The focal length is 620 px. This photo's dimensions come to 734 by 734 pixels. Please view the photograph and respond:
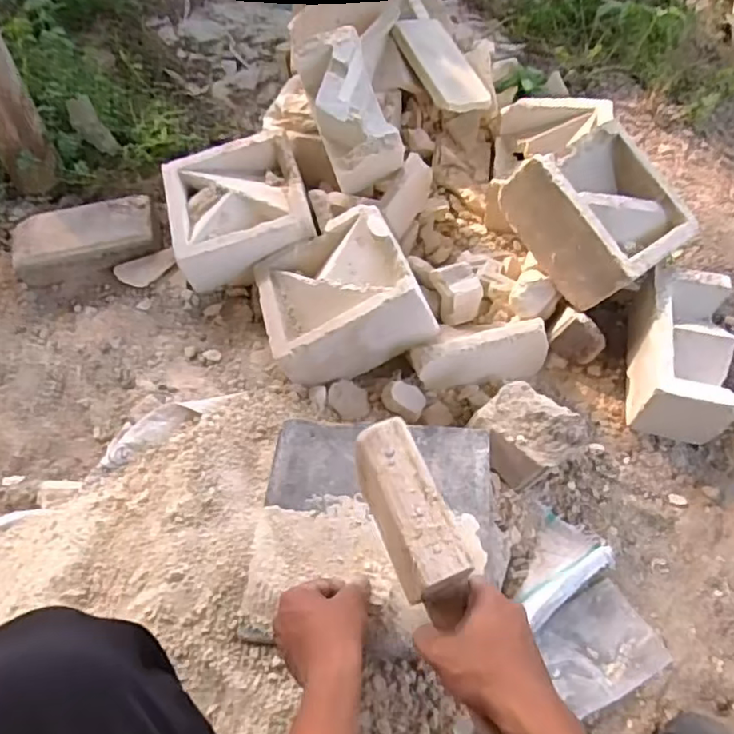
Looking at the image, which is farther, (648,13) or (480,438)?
(648,13)

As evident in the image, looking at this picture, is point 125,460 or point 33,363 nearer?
point 125,460

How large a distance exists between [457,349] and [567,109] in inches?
20.25

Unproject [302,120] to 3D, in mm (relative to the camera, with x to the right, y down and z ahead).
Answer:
(-103, -394, 982)

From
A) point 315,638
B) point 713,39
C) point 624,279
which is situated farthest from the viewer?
point 713,39

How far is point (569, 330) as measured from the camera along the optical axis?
31.91 inches

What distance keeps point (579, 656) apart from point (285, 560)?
0.321 metres

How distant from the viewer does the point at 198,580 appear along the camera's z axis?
2.044 feet

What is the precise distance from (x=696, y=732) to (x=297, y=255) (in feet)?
2.359

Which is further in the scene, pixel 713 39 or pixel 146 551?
pixel 713 39

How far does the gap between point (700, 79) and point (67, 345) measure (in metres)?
1.214

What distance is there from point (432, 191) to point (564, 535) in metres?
0.612

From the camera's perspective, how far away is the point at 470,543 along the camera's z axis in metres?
0.636

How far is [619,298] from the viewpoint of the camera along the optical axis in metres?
0.920

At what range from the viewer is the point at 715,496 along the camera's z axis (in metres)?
0.736

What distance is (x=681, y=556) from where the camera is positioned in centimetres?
70.0

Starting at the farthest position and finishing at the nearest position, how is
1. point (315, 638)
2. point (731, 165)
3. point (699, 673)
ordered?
point (731, 165) → point (699, 673) → point (315, 638)

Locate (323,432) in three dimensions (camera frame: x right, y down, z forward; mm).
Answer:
(-51, 77, 724)

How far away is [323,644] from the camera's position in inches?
18.77

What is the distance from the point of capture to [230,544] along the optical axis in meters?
0.641

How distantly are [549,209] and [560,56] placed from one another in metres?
0.608

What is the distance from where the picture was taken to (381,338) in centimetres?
80.0

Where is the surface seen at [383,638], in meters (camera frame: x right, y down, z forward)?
(0.016, 0.264, 0.599)
